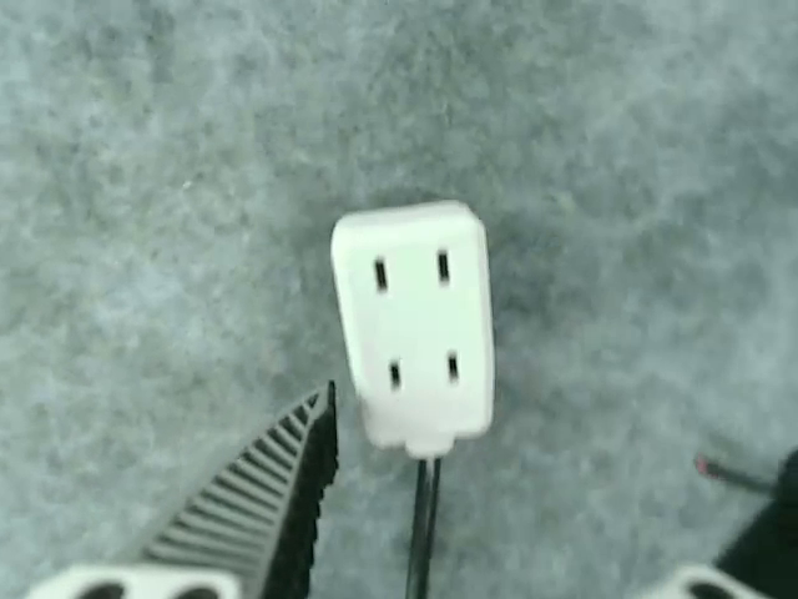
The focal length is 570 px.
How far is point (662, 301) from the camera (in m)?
0.124
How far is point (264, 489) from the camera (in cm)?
8.9
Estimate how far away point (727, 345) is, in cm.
12.6
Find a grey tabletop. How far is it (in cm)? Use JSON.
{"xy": [151, 150], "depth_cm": 10.6}
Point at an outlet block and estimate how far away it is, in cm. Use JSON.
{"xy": [412, 325], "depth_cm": 10.2}
